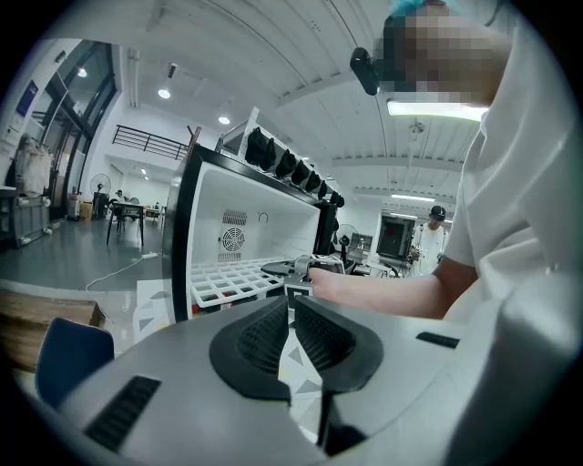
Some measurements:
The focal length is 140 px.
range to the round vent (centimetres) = 44.2
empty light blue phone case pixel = not in frame
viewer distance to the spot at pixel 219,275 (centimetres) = 27.6
